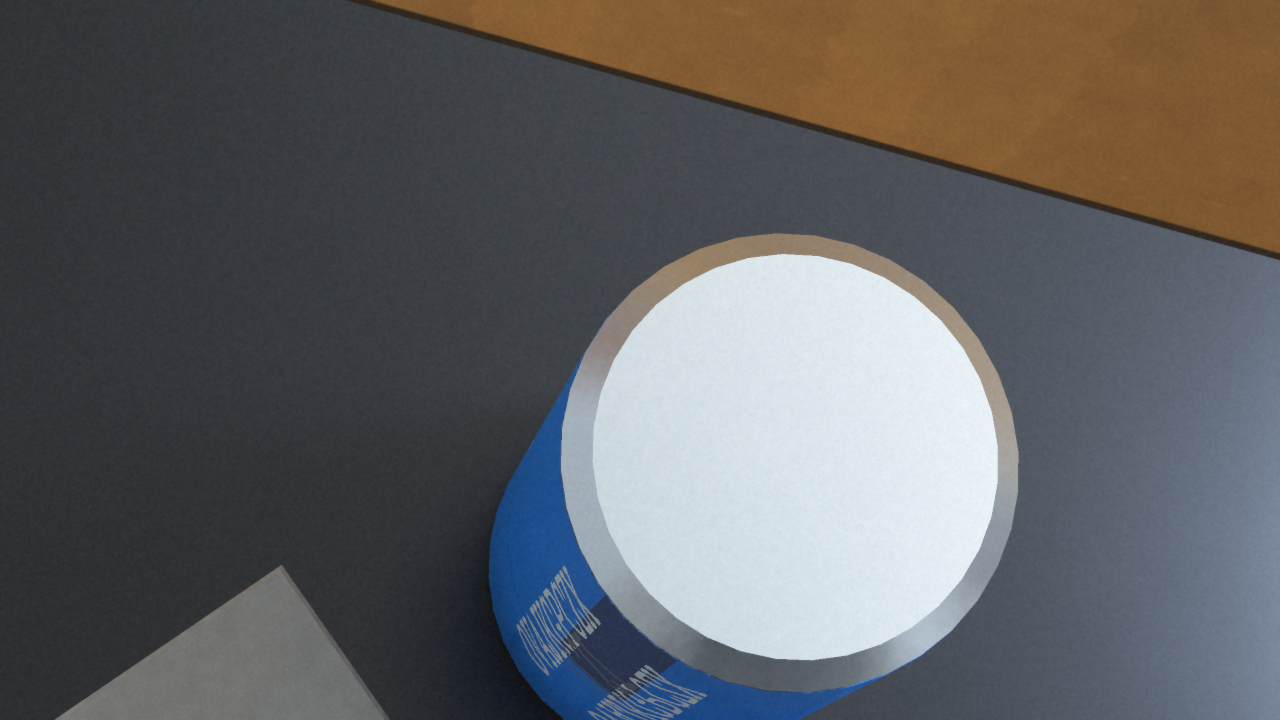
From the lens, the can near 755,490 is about 45.6 cm away.
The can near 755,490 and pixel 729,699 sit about 3.5 cm from each other.
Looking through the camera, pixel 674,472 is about 45.5 cm away.
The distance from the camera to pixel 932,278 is 59.3 cm.
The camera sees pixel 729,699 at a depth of 47.1 cm.
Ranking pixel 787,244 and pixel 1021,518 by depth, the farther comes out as pixel 1021,518.
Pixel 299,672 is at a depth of 53.7 cm.
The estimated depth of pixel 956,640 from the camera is 58.0 cm.
